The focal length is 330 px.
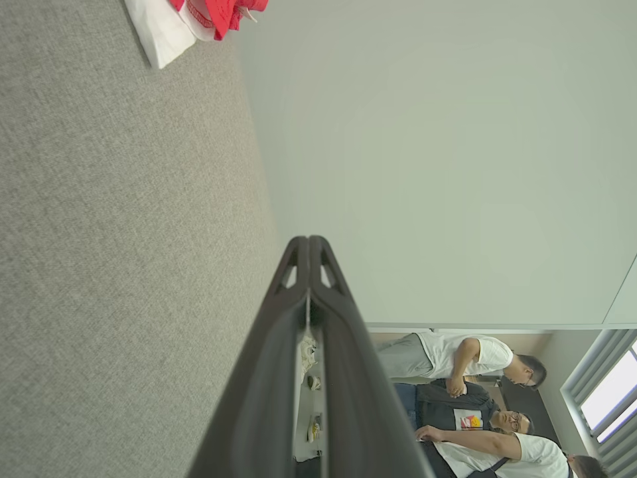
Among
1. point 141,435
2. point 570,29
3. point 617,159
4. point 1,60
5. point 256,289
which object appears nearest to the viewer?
point 1,60

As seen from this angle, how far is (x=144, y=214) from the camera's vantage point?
0.18m

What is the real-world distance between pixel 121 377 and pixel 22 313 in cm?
6.8

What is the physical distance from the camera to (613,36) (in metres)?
0.56

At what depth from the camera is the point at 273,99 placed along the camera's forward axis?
683 mm

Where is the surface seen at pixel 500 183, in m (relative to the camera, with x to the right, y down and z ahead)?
(0.398, -0.122, 0.730)

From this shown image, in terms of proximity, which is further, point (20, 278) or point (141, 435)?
point (141, 435)

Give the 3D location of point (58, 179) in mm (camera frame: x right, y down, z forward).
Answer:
(-111, -25, 129)

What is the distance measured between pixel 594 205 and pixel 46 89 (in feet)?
3.06

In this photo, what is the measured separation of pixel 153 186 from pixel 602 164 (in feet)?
2.78

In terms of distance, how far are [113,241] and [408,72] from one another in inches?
25.15

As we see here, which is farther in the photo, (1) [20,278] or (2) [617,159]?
(2) [617,159]

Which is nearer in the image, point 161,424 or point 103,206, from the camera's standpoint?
point 103,206

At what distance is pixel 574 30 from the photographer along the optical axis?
0.56 metres

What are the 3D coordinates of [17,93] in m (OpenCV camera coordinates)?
(-0.114, -0.056, 0.110)

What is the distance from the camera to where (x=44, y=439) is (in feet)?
0.43

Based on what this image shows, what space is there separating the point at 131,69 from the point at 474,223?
78.2 cm

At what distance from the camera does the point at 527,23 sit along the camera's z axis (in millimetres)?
566

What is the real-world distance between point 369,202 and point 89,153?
698 mm

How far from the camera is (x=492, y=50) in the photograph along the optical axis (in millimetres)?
596

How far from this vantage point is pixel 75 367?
14.4cm

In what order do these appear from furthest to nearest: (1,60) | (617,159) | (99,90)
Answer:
1. (617,159)
2. (99,90)
3. (1,60)

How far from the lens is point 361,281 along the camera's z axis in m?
0.94
